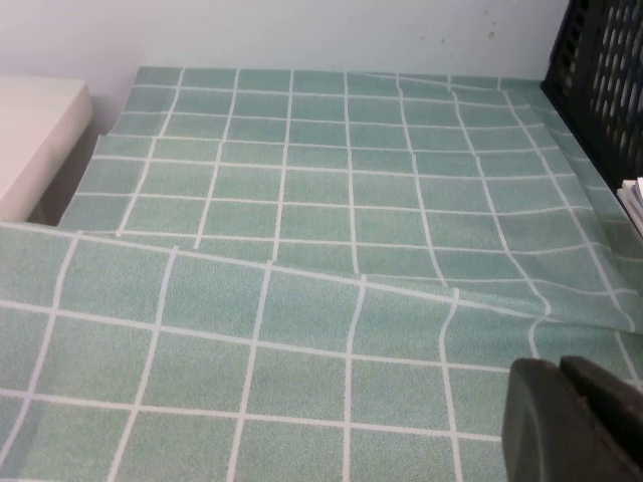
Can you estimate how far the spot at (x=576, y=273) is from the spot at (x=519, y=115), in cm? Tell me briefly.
Best guess: 21.5 cm.

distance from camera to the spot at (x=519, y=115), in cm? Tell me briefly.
54.1 cm, roughly.

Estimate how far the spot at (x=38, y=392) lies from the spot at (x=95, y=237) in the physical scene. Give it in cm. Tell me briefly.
Estimated: 8.6 cm.

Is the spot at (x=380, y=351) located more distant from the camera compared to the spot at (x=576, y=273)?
No.

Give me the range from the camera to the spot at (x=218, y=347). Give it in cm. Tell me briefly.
About 31.3 cm from the camera.

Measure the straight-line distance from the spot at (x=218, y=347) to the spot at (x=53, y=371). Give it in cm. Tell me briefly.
Roughly 7.8 cm in a straight line.

